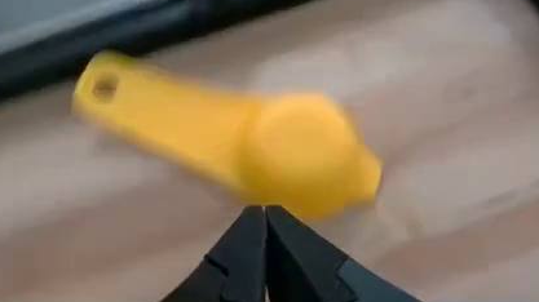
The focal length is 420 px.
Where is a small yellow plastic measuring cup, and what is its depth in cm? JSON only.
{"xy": [278, 147], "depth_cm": 16.5}
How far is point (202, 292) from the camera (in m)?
0.062
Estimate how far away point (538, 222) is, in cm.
16.0
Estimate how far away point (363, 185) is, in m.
0.168
